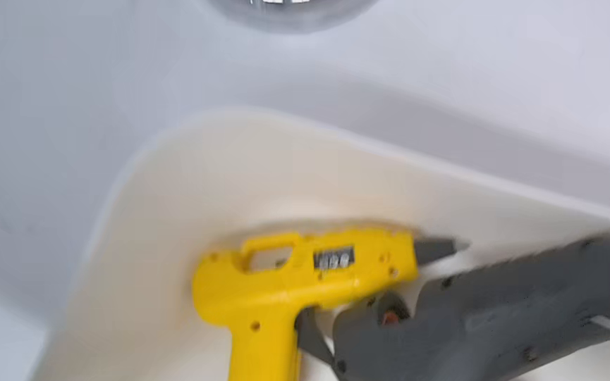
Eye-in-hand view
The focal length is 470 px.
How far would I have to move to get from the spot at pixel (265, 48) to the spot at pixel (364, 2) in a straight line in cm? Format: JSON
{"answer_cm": 6.8}
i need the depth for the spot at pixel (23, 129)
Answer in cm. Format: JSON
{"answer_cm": 34.0}
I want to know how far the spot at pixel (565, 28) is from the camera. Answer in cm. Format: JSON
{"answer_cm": 29.7}
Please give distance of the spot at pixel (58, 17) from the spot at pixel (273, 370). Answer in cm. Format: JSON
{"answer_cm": 25.5}
